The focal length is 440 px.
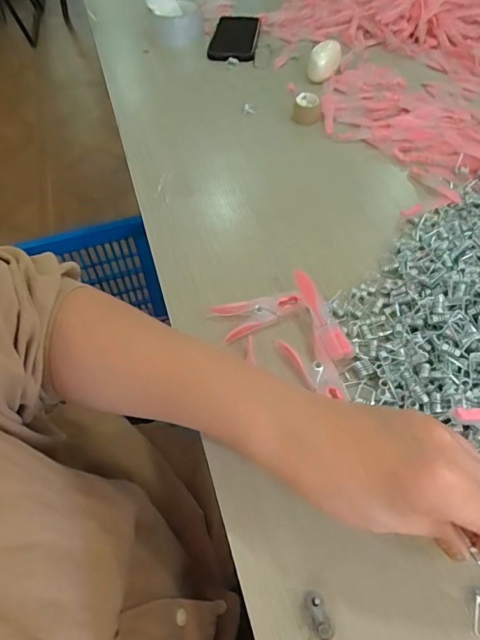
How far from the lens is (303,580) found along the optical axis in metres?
0.258

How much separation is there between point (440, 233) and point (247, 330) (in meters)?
0.207

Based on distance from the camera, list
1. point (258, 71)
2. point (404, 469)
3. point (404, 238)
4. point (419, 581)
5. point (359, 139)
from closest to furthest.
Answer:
point (404, 469) → point (419, 581) → point (404, 238) → point (359, 139) → point (258, 71)

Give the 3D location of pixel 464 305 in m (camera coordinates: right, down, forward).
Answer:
(0.175, -0.012, 0.340)

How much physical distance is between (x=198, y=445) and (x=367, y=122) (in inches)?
17.04

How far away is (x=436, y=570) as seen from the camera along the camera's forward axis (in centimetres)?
25.8

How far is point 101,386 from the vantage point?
0.952 ft

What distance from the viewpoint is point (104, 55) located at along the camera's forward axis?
654mm

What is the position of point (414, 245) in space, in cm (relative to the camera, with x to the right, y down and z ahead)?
(16.3, -6.9, 40.8)

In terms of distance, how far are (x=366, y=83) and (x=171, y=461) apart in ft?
1.774

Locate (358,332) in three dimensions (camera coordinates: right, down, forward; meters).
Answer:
(0.096, 0.010, 0.356)

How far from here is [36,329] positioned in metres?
0.285

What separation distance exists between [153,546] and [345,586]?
17.0 cm

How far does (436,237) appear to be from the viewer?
40.4 centimetres

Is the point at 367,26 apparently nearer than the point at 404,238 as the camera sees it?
No

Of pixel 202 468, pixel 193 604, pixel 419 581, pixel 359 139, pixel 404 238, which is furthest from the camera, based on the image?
pixel 359 139

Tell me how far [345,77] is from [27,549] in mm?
647

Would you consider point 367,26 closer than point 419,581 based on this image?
No

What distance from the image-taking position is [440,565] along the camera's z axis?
259mm

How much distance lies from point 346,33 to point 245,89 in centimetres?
24.9

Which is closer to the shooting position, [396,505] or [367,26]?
[396,505]

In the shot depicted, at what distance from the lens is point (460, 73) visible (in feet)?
2.060

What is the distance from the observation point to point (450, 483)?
19.2cm
